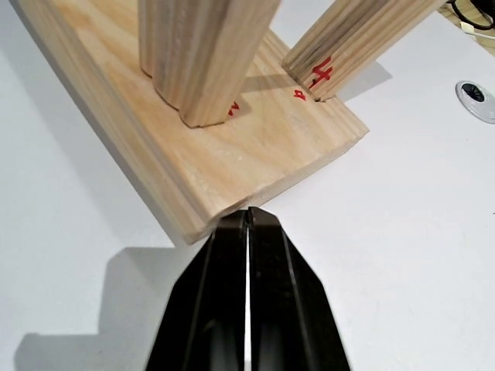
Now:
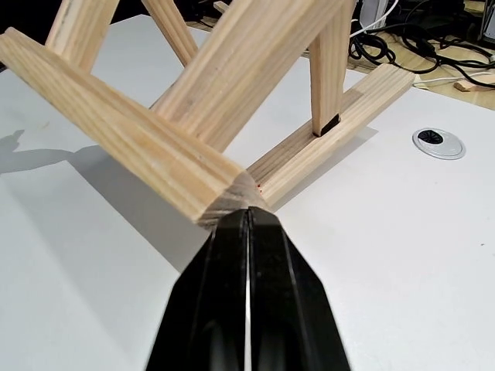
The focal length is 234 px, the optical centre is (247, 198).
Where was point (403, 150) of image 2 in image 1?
[444, 96]
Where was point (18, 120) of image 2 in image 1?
out of view
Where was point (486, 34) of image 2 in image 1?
out of view
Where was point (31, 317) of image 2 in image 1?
out of view
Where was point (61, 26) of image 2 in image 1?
out of view
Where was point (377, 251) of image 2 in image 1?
[391, 193]
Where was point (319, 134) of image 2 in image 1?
moved
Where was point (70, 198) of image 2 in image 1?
[14, 27]
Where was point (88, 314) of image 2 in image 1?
[14, 176]
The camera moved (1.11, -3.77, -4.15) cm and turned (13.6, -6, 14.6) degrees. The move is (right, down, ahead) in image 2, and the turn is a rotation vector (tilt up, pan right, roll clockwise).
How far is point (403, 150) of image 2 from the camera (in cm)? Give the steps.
Same point in image 1: (444, 96)
Lens distortion: small
Corrected for the turn = (444, 96) rotated by (-13.6, 6, -14.6) degrees = (441, 103)
Shift in y = 103 - 150 = -47 px
Pixels from centre = 103 - 198 = -95 px
Depth = (focal length * move down - pixels from centre * move ahead) / shift = (234 * (-3.77) - (-95) * (-4.15)) / (-47) = (-882.18 - 394.25) / (-47) = -1276.43 / (-47) = 27.2 cm
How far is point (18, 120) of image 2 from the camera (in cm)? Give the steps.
Same point in image 1: out of view, so can't triangulate
Depth ≈ 33.9 cm
